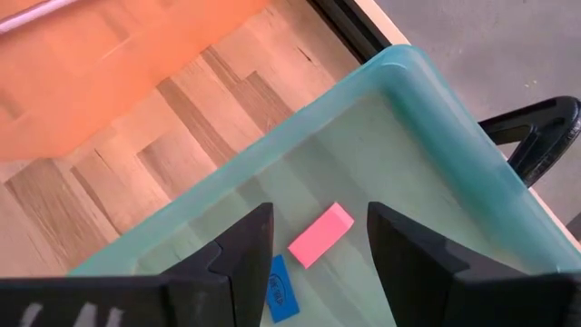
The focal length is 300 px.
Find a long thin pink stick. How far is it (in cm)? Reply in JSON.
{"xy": [23, 14], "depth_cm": 22.9}
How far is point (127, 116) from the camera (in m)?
0.231
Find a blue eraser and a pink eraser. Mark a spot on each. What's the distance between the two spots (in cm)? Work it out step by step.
Blue eraser: pixel (281, 301), depth: about 20.9 cm
Pink eraser: pixel (329, 227), depth: about 22.1 cm
Offset across the image: about 6.2 cm
Depth offset = 22.1 - 20.9 = 1.2 cm
Straight-line distance = sqrt(offset across the image^2 + depth offset^2) = sqrt(6.2^2 + 1.2^2) = 6.3 cm
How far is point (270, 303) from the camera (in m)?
0.209
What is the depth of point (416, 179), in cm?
23.2
